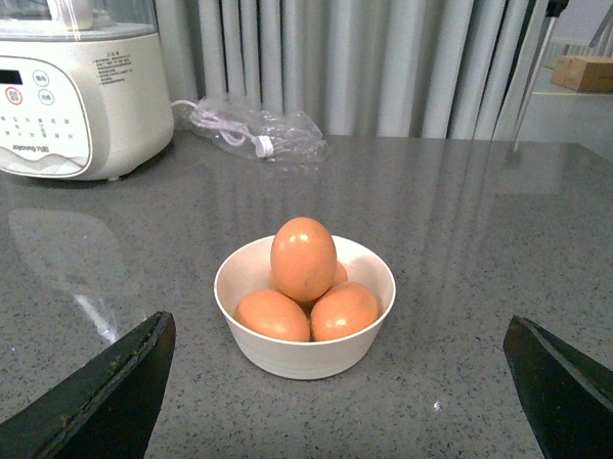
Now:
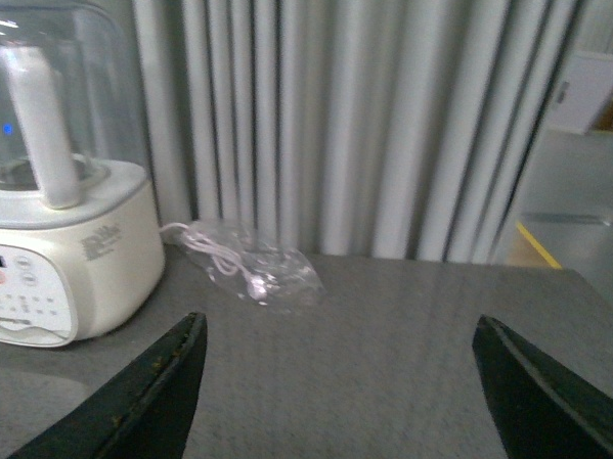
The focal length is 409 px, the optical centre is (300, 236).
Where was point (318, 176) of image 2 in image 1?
[323, 50]
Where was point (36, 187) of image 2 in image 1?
[50, 17]
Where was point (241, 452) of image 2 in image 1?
hidden
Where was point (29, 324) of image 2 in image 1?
[47, 151]
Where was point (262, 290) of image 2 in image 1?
[269, 147]
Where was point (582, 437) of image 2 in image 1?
on the gripper
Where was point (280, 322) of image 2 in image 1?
[288, 173]
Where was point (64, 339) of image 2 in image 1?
[82, 168]
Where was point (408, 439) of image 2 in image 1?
[414, 236]
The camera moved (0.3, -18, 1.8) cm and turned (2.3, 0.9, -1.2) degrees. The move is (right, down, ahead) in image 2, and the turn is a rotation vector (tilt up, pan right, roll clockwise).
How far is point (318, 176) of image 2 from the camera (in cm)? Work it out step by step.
In image 1: (323, 50)
Lens distortion: small
Corrected for the turn = (323, 50) rotated by (-2.3, -0.9, 1.2) degrees = (320, 70)
Parallax in y = 70 − 176 = -106 px
Pixels from centre = 70 − 236 = -166 px
Depth = (focal length × move down − pixels from centre × move ahead) / parallax = (409 × (-18) − (-166) × 1.8) / (-106) = (-7362 − (-298.8)) / (-106) = -7063.2 / (-106) = 66.6 cm
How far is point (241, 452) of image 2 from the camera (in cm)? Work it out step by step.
In image 1: hidden, so can't triangulate
Depth ≈ 37.8 cm
